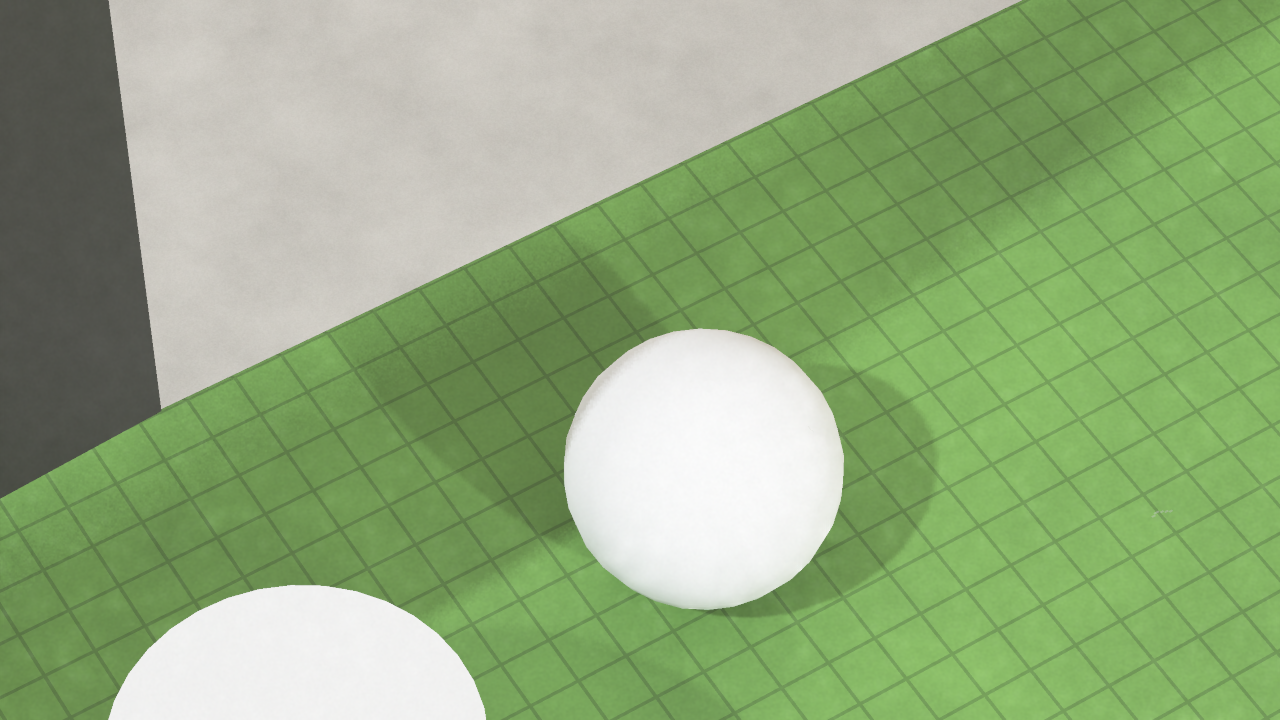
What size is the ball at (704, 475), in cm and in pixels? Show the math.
Real size: about 4.7 cm
Endpoints: (704, 329), (704, 609)
Apparent size = 609 - 329 = 280 px
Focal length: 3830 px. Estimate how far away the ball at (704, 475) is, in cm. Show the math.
Depth = focal length * real size / apparent size = 3830 * 4.7 / 280 = 64.3 cm
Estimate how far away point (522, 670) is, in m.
0.656
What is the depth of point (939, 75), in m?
0.738
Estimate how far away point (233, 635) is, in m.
0.304
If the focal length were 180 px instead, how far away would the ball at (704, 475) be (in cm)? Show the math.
Depth = focal length * real size / apparent size = 180 * 4.7 / 280 = 3.0 cm
